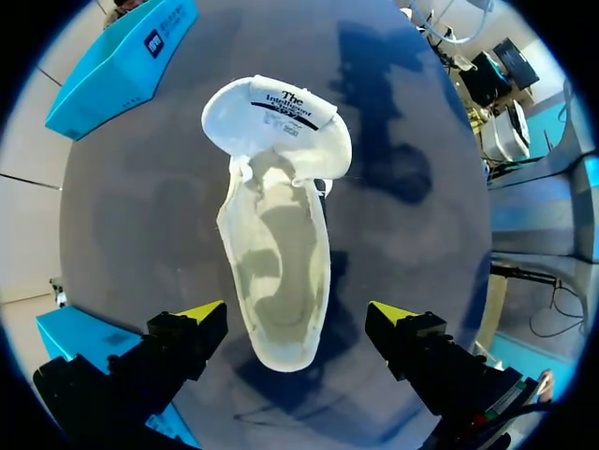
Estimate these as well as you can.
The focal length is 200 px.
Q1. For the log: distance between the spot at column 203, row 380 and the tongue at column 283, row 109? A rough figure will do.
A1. 35 centimetres.

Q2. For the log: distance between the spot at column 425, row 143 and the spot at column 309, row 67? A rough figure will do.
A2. 22 centimetres.

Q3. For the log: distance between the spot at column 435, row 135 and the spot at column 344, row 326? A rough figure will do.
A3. 34 centimetres.

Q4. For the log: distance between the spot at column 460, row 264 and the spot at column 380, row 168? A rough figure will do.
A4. 22 centimetres.

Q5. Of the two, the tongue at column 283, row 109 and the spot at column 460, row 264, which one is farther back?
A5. The spot at column 460, row 264.

